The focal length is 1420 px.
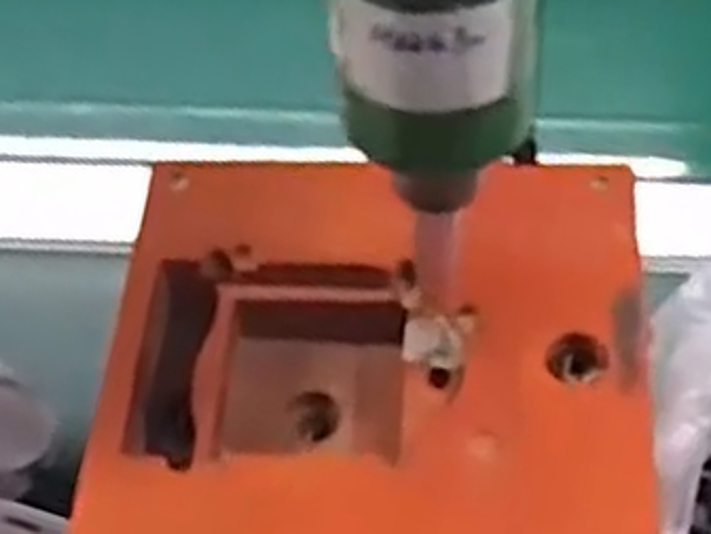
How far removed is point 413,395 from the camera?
0.397 metres

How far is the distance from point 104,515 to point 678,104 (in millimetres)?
933

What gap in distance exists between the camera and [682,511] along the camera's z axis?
1.297 feet

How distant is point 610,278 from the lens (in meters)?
0.403

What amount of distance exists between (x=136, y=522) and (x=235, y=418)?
0.061 m

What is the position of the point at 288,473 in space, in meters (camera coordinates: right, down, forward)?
(-0.018, 0.056, 0.382)

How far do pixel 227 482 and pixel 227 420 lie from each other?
0.043 meters

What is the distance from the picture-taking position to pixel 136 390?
0.396 metres

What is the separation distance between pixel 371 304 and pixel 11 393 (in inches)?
4.87

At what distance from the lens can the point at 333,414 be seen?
42.2cm

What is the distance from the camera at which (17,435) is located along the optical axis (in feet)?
1.474

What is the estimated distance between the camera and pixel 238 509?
1.234 ft

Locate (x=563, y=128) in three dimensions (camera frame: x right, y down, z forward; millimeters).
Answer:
(183, -121, 1237)

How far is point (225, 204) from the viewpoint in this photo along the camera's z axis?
17.09 inches

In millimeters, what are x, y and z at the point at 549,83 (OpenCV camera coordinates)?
(166, -156, 1207)

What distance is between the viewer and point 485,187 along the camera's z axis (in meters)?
0.425
